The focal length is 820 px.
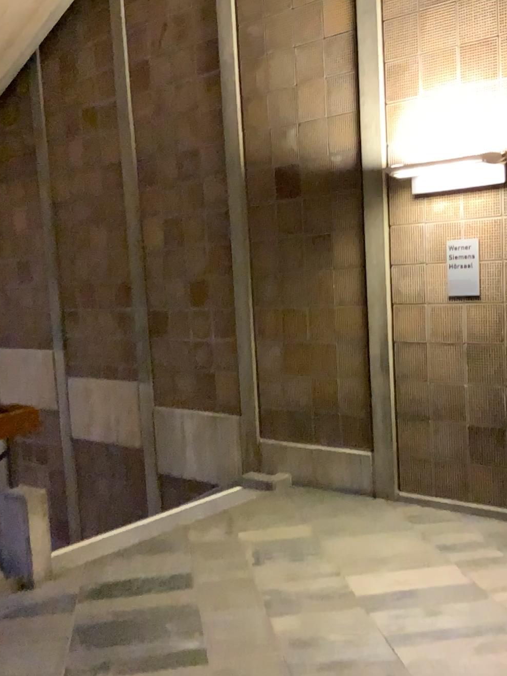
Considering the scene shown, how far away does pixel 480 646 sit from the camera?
332 cm

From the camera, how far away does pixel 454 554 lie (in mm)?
4375

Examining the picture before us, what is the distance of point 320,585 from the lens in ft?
13.3

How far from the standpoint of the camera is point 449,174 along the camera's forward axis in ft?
16.3

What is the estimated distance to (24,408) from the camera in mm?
4472

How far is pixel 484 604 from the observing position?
3.73 meters

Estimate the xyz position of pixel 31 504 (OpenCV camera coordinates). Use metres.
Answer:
(-1.18, 0.89, 4.33)

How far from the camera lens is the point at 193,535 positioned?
4.92 metres

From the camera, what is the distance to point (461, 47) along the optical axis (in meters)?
4.85

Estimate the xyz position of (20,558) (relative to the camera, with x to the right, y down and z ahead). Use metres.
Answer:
(-1.24, 1.17, 4.31)

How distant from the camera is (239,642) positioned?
3.48 m
